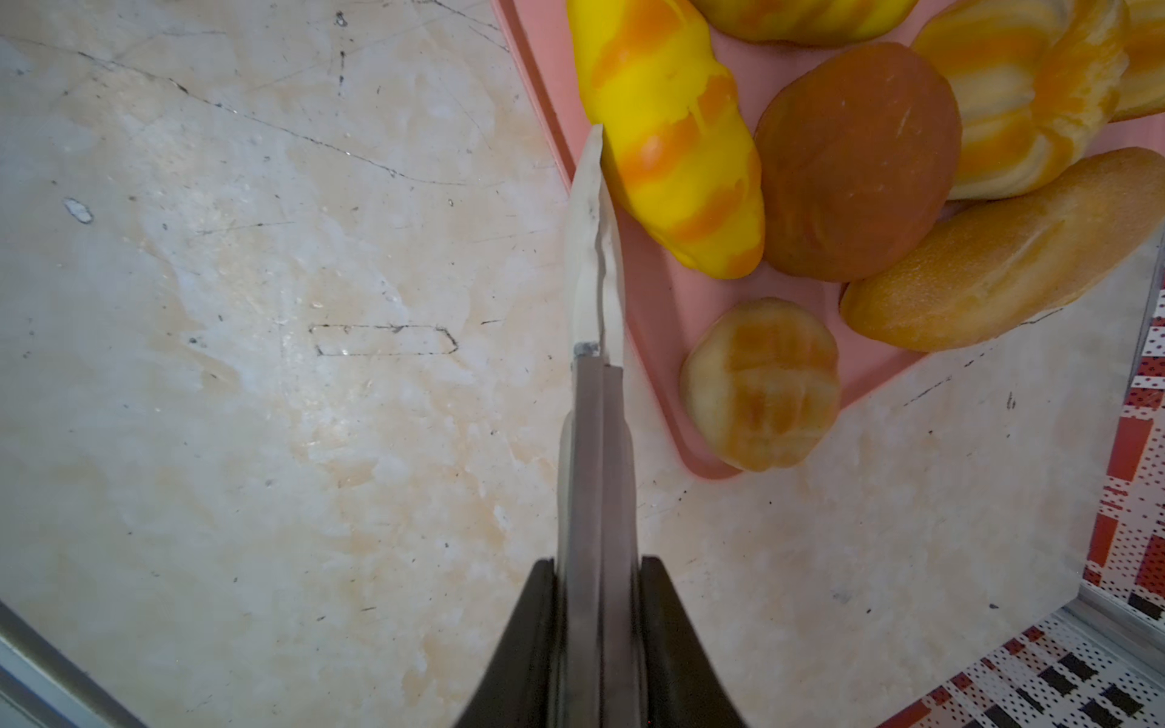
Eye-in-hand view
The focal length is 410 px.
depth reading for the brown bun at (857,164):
0.159 m
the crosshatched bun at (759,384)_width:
0.070 m
